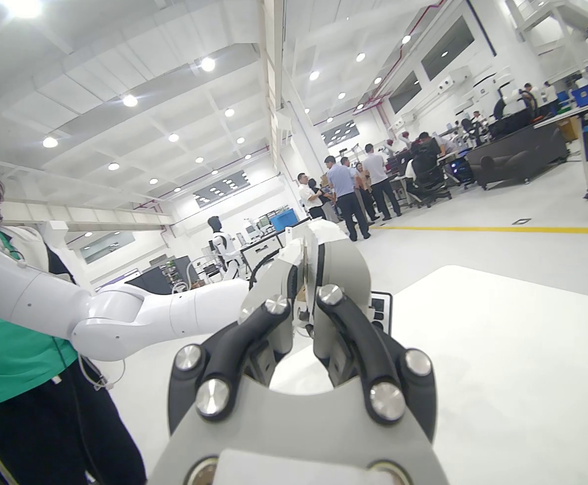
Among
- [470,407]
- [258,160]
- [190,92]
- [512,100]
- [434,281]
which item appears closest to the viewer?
[470,407]

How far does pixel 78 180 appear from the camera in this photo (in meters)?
4.14

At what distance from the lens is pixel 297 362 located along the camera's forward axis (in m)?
0.54

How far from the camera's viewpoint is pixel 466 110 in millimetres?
3787

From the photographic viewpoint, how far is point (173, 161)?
519.4cm

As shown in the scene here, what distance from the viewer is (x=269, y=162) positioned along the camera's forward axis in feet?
20.03

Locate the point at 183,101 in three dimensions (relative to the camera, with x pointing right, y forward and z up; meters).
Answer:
(-1.807, 3.688, 2.336)

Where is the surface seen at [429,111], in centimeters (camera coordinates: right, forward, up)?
(344.7, 572.9, 331.4)

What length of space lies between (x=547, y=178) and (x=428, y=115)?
3.86 metres

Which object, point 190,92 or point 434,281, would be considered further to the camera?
point 190,92

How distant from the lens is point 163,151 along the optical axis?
4.67 meters

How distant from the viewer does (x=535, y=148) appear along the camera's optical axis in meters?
2.93

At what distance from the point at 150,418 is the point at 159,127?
4.23 meters

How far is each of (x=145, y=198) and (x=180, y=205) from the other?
3.057ft

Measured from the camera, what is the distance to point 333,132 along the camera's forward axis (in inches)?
246.45

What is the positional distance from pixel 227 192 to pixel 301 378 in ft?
19.86

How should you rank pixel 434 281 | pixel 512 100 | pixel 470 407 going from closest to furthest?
pixel 470 407
pixel 434 281
pixel 512 100

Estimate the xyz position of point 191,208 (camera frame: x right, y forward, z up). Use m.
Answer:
(-2.667, 6.082, 0.901)

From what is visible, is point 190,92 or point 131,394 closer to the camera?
point 131,394

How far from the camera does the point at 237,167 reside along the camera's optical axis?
606.5 cm

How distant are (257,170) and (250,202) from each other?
2.922ft

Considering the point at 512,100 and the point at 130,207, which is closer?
the point at 512,100

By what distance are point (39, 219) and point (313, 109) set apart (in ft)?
19.65
